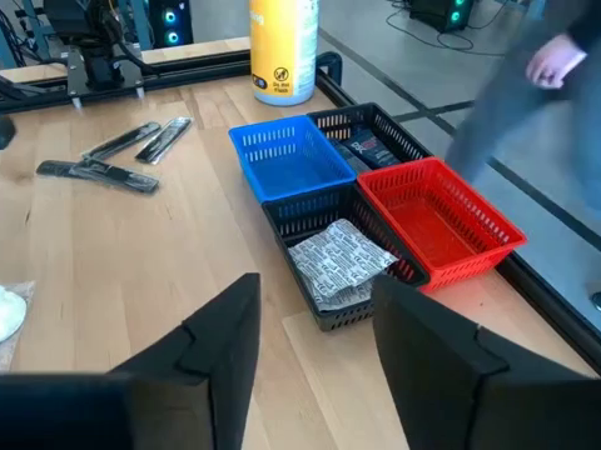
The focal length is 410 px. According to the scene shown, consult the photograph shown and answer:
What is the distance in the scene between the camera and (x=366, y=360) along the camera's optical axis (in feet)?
1.20

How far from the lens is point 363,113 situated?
589 mm

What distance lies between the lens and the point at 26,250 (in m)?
0.44

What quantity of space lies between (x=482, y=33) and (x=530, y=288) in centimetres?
347.3

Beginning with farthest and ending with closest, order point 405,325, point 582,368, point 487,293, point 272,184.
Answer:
point 272,184
point 487,293
point 582,368
point 405,325

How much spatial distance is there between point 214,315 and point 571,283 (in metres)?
1.73

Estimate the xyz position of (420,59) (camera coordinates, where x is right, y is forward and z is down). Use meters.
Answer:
(0.841, 2.897, -1.172)

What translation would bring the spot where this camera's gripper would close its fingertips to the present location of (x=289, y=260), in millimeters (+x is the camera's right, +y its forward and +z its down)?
(-16, 283, 16)

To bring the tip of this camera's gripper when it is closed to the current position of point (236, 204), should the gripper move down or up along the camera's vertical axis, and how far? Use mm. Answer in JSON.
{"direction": "up", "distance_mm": 44}

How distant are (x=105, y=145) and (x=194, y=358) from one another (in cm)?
61.0

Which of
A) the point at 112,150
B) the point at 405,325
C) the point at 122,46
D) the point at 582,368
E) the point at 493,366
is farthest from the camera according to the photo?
the point at 122,46

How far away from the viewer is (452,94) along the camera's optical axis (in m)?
2.51

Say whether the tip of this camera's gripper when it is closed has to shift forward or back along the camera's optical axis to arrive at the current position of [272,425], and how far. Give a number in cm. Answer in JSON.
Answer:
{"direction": "forward", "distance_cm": 21.2}

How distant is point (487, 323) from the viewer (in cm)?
39.8

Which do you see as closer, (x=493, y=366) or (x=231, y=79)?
(x=493, y=366)

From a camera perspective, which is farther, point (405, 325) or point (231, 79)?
point (231, 79)

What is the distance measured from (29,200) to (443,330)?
56.8 cm

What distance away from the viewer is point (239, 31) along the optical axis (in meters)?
2.98

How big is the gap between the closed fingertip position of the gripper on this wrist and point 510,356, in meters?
0.05

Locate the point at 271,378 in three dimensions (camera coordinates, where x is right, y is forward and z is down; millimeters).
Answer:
(-26, 350, 133)

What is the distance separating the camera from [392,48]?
3.02 m

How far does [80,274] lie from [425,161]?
1.342 ft

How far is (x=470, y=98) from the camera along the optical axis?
2.49 metres

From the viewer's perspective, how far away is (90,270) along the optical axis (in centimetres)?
42.4

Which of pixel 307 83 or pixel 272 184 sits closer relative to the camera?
pixel 272 184

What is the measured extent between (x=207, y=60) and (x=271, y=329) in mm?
592

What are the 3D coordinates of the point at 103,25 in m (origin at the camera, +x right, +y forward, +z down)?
(-0.310, 0.618, -0.314)
